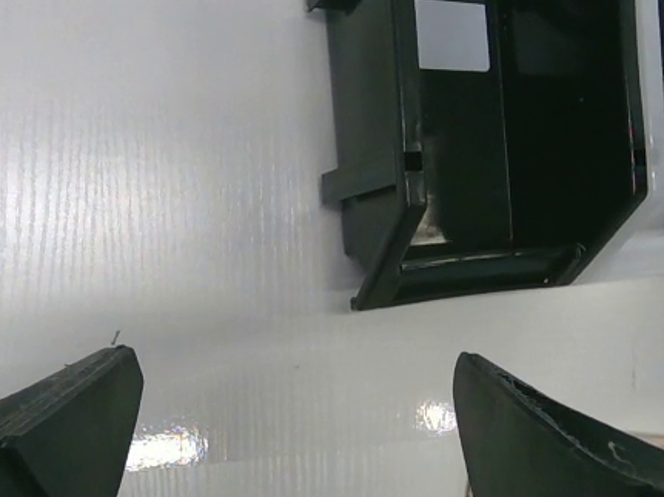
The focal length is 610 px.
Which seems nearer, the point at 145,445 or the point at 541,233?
the point at 145,445

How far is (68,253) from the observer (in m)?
0.244

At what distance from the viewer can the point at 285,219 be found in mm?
281

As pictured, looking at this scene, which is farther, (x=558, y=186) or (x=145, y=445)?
(x=558, y=186)

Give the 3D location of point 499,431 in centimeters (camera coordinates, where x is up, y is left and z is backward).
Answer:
(-3.4, -3.1, -11.0)

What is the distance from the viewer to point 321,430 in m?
0.283

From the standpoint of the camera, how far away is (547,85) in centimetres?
30.0

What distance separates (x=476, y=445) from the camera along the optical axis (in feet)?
0.413

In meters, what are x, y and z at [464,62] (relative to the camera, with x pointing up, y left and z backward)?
(0.095, -0.068, -0.320)

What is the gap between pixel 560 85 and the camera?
29.2 cm

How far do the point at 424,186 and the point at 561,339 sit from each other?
0.565 feet

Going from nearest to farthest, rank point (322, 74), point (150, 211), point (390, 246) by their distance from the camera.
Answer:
point (390, 246) < point (150, 211) < point (322, 74)

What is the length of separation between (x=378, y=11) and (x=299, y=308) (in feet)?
0.429

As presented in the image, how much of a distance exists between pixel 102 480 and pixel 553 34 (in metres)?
0.275

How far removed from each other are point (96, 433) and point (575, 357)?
0.975 feet

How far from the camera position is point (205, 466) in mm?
260

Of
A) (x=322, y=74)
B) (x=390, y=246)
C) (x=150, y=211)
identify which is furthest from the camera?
(x=322, y=74)

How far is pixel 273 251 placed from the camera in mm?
278

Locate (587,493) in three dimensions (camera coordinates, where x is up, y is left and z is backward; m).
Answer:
(-0.031, -0.032, -0.074)

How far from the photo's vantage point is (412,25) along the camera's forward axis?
222mm

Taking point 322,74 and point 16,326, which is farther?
point 322,74

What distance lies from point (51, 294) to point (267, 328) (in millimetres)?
93

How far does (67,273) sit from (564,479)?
0.216 m
